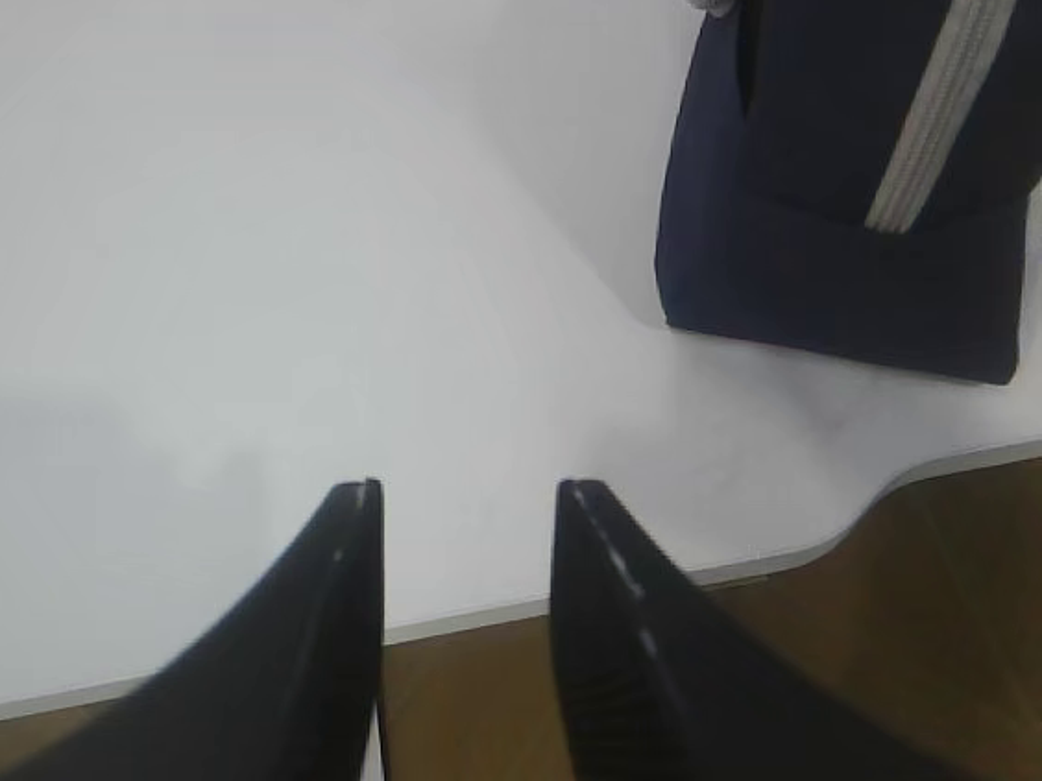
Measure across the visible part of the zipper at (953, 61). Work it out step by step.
Real size ≈ 1.6 cm
Edge pixels: (932, 54), (987, 73)
Size in the image = √((987 - 932)² + (73 - 54)²) = 58 px
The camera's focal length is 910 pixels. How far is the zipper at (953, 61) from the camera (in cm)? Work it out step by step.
Depth = focal length × real size / size in the image = 910 × 1.6 / 58 = 25.1 cm
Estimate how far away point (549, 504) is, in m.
0.362
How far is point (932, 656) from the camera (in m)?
1.019
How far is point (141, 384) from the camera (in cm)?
41.9
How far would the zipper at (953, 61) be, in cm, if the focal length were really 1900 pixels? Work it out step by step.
Depth = focal length × real size / size in the image = 1900 × 1.6 / 58 = 52.4 cm
